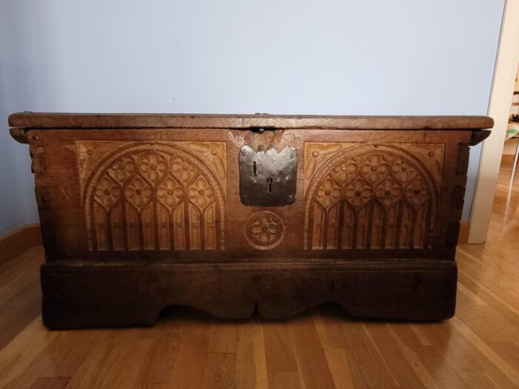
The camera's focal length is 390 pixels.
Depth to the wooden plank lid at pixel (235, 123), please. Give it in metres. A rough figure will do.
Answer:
It's about 1.02 m away.
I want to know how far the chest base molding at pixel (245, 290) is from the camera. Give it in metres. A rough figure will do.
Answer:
1.12 m.
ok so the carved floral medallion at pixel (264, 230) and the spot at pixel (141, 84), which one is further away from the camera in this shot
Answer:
the spot at pixel (141, 84)
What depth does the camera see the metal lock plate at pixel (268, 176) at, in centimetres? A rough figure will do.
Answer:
It's roughly 107 cm from the lens.
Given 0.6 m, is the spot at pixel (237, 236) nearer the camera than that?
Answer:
No.
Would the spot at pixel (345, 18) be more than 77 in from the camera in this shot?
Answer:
No.
